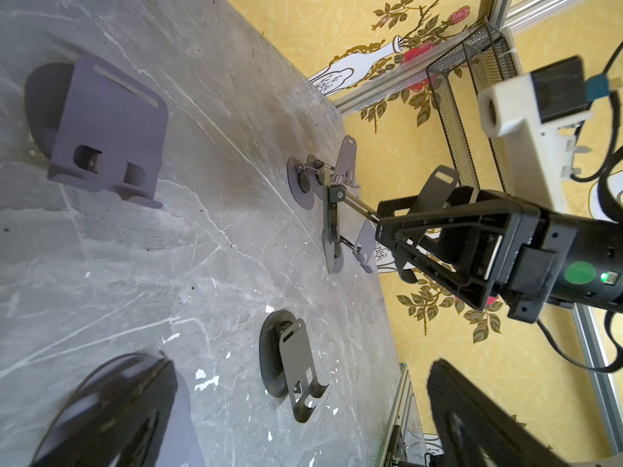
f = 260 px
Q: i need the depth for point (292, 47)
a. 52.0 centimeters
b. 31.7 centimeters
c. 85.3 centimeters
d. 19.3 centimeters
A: a
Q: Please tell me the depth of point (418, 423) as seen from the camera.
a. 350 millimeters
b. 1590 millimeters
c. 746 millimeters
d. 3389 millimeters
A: c
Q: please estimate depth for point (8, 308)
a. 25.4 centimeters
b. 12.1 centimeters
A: b
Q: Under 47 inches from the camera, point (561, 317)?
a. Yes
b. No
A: a
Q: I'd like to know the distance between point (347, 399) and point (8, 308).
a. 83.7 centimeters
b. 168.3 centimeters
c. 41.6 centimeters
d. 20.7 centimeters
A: c
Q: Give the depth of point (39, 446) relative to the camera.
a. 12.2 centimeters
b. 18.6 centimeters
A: a
